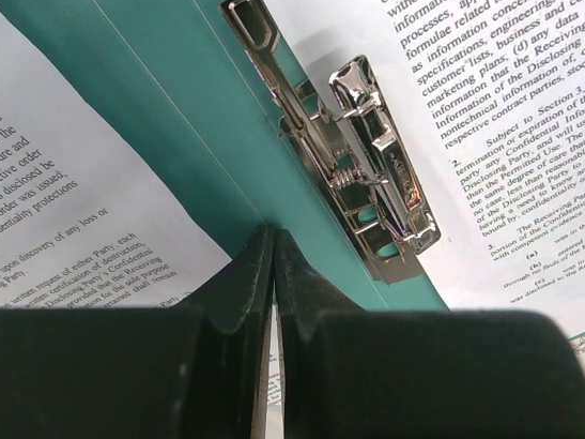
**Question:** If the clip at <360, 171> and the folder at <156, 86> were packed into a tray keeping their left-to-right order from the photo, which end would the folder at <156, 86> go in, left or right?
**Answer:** left

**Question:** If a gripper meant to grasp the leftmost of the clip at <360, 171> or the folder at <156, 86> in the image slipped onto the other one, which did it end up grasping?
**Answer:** the clip

